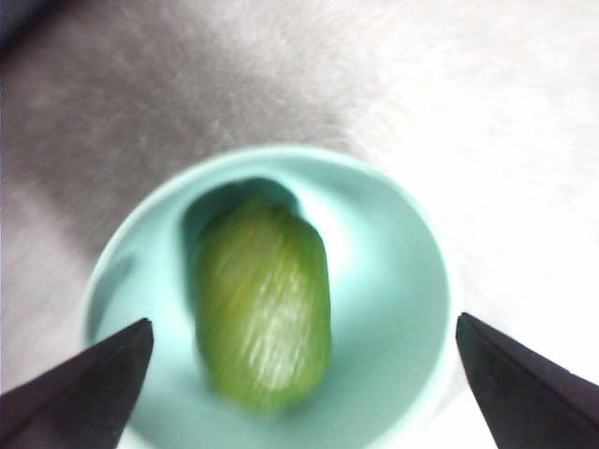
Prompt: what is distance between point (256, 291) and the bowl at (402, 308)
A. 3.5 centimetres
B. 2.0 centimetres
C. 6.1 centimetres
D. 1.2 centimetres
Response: C

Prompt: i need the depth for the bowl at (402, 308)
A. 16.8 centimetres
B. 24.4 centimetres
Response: A

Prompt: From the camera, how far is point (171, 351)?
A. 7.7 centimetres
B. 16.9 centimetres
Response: B

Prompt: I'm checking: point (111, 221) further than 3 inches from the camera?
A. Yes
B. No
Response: A

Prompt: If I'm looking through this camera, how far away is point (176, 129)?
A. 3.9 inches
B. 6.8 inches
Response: B

